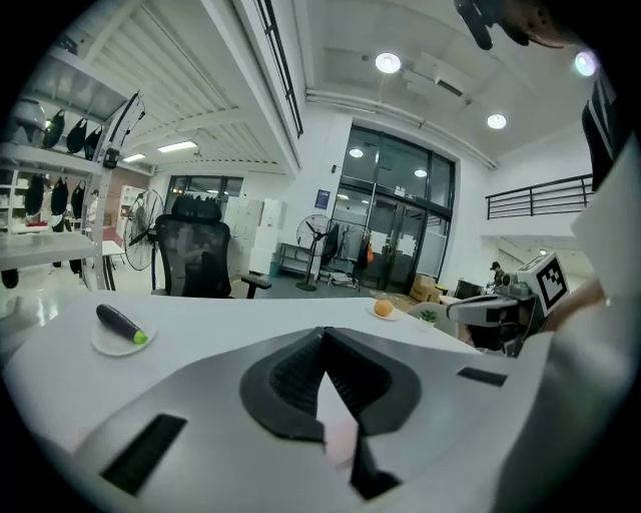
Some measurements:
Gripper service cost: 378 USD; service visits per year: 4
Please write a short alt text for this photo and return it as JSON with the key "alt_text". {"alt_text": "Wide-angle view from a gripper over a white table in a bright workspace with an office chair and glass doors"}
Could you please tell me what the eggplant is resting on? The eggplant is resting on a white plate on the table.
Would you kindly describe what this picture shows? A fisheye view from a gripper shows a white table with food on plates, with an office chair, standing fans and glass doors in a bright, high-ceilinged room behind it.
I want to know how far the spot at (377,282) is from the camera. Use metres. 3.80 m
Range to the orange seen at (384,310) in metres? 0.56 m
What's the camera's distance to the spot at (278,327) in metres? 0.38 m
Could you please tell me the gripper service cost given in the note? 378 USD
